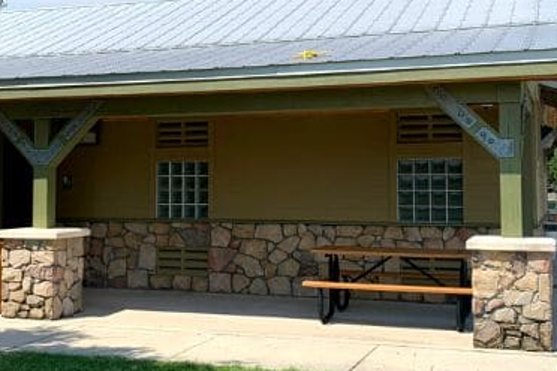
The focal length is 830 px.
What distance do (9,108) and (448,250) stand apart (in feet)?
19.4

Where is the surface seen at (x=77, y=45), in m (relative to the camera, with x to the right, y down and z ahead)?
(-3.24, -2.26, 13.12)

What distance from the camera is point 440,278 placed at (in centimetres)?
1167

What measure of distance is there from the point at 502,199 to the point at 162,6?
30.5 feet

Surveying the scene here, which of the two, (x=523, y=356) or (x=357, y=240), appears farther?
(x=357, y=240)

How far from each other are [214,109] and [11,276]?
10.9 feet

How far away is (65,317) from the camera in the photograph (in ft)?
33.5

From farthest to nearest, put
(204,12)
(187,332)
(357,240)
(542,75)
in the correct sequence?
(204,12), (357,240), (187,332), (542,75)

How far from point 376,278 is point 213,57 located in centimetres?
390

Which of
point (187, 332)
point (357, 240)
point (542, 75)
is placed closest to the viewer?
point (542, 75)

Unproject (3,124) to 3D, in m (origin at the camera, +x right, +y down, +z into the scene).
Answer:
(-3.51, -0.77, 10.38)

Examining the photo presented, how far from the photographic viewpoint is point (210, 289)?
12732 mm

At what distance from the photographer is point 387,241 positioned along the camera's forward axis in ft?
38.7

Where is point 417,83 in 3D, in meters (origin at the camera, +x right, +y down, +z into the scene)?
(1.41, -1.05, 8.54)

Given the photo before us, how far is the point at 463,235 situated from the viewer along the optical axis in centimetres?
1151

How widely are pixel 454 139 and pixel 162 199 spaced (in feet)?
15.0

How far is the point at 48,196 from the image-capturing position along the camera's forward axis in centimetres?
1029

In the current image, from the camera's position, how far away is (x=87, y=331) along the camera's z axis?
9298mm

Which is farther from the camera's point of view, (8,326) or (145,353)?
(8,326)

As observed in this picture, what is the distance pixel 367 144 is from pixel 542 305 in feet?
14.1

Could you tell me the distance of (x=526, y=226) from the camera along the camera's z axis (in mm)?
11630

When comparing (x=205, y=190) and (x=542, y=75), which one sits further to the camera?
(x=205, y=190)

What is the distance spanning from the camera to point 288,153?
40.6 feet
